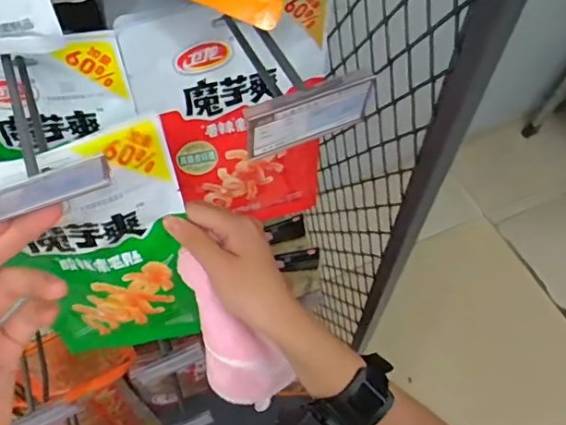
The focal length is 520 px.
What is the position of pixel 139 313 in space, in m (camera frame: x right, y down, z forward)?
(-0.126, 0.089, 0.450)

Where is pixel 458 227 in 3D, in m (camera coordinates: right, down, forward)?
(0.536, 0.048, 1.617)

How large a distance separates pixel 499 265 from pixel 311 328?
131.8 centimetres

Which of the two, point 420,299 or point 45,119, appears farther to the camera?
point 420,299

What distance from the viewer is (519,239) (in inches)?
82.82

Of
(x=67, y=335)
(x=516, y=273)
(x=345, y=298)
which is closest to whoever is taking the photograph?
(x=67, y=335)

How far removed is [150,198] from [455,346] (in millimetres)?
1457

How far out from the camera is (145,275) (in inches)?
16.09

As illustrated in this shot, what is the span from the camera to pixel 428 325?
1.64 m

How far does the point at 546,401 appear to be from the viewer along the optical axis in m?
1.48

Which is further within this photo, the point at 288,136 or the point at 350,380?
the point at 350,380

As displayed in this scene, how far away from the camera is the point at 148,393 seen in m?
1.00

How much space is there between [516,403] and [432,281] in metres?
0.42

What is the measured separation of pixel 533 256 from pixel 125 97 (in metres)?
2.01

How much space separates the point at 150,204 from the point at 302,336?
148 millimetres

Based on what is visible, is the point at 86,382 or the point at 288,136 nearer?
the point at 288,136

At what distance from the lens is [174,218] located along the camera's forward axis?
381 mm

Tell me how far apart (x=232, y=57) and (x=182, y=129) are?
81 millimetres

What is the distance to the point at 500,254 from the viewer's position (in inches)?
61.55

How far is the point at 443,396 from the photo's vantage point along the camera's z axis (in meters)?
1.64

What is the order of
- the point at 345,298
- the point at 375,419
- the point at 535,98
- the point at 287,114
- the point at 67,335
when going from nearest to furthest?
1. the point at 287,114
2. the point at 375,419
3. the point at 67,335
4. the point at 345,298
5. the point at 535,98

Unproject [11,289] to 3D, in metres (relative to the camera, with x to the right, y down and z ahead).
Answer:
(-0.134, 0.038, 0.251)

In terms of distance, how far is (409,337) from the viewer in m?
1.69
